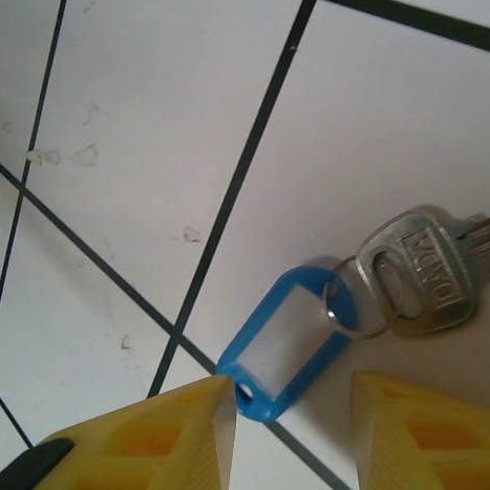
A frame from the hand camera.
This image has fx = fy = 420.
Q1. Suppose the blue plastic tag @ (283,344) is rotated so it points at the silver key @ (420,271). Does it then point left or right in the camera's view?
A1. right

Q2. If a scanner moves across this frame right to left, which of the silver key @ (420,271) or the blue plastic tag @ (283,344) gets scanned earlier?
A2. the silver key

